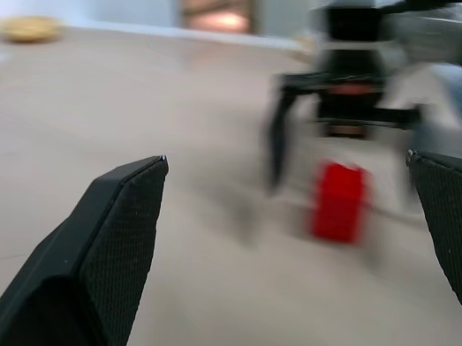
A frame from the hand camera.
[INFO] the red cube near x=339, y=201 end-to-end length: 5 centimetres
[INFO] estimated width of the red cube near x=339, y=201: 3 centimetres
[INFO] camera-to-red cube near x=339, y=201 distance: 21 centimetres
